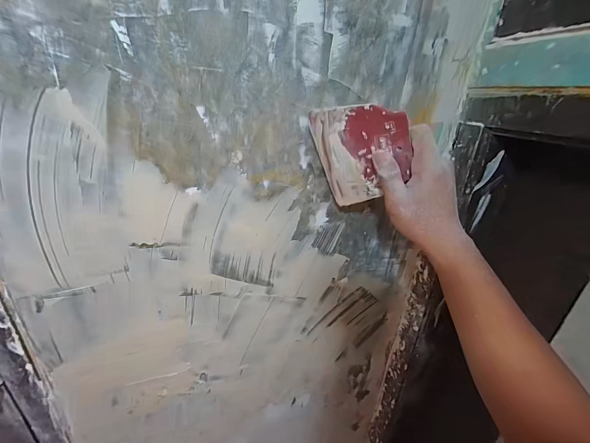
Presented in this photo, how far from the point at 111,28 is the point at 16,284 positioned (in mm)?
280

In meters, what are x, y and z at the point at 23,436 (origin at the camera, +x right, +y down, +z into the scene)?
(-0.379, 0.299, 0.387)

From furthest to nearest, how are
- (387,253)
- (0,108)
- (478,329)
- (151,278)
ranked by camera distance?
(387,253)
(151,278)
(478,329)
(0,108)

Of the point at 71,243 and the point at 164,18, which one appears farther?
the point at 71,243

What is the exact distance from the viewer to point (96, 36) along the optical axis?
24.2 centimetres

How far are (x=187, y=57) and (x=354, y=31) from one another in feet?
0.60

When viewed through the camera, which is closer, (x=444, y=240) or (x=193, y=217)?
(x=444, y=240)

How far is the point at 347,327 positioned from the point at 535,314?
29.7 cm

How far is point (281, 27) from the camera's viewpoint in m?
0.29

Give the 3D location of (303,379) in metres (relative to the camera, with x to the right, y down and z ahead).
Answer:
(0.017, 0.311, 0.547)

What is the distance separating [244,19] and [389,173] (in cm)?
21.1

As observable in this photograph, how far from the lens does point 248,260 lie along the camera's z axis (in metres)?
0.39

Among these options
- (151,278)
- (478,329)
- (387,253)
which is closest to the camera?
(478,329)

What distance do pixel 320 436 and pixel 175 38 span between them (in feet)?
2.60

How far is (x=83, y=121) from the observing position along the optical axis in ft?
0.86

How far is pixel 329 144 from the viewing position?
0.32 meters

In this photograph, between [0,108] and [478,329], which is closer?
[0,108]

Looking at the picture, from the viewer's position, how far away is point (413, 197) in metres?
0.29

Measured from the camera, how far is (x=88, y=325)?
34.8 cm

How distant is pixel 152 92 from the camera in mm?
272

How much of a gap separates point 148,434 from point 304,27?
62.3 cm

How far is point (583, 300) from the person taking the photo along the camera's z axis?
1.193 feet

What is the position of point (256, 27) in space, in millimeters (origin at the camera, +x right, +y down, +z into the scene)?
(-39, -194, 279)
